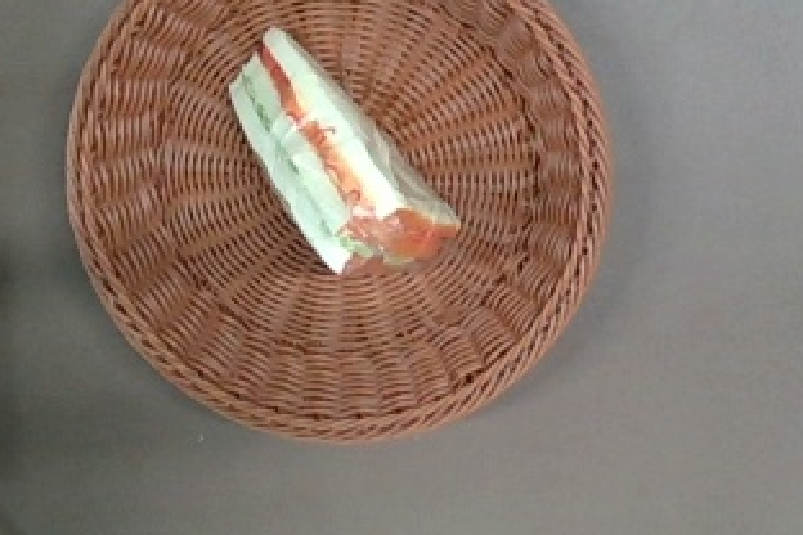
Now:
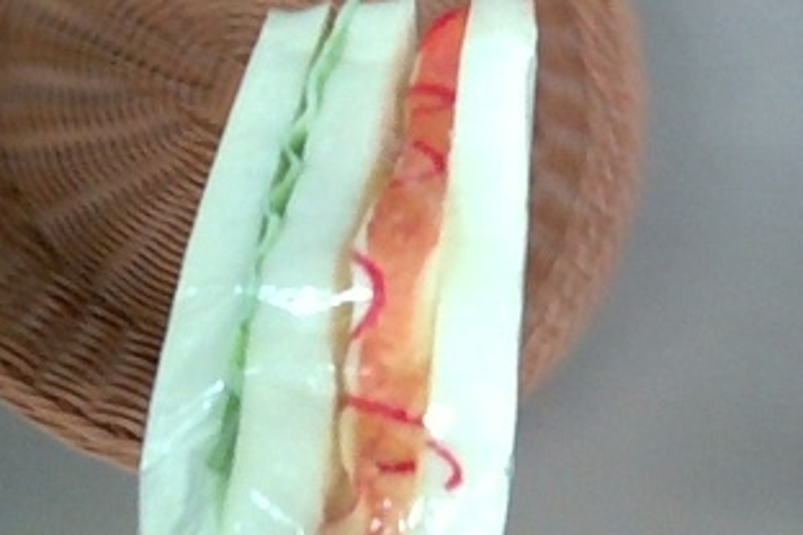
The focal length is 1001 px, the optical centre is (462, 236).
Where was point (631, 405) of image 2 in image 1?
[661, 302]
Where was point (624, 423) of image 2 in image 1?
[660, 316]
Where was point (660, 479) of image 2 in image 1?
[699, 350]
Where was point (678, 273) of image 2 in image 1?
[662, 199]
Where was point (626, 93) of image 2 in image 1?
[584, 83]
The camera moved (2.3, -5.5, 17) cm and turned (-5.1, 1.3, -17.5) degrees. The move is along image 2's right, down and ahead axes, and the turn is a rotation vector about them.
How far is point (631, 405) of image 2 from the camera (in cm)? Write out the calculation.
Match in image 1: (661, 302)
Lens distortion: small
Corrected for the turn = (661, 302) rotated by (5.1, -1.3, 17.5) degrees = (622, 267)
Parallax in y = 267 − 405 = -138 px
Pixels from centre = 267 − 236 = 31 px
Depth = (focal length × move down − pixels from centre × move ahead) ÷ parallax = (1001 × (-5.5) − 31 × 17) ÷ (-138) = (-5505.5 − 527) ÷ (-138) = -6032.5 ÷ (-138) = 43.7 cm
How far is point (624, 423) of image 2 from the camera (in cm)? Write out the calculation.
Match in image 1: (660, 316)
Lens distortion: small
Corrected for the turn = (660, 316) rotated by (5.1, -1.3, 17.5) degrees = (616, 280)
Parallax in y = 280 − 423 = -143 px
Pixels from centre = 280 − 236 = 44 px
Depth = (focal length × move down − pixels from centre × move ahead) ÷ parallax = (1001 × (-5.5) − 44 × 17) ÷ (-143) = (-5505.5 − 748) ÷ (-143) = -6253.5 ÷ (-143) = 43.7 cm
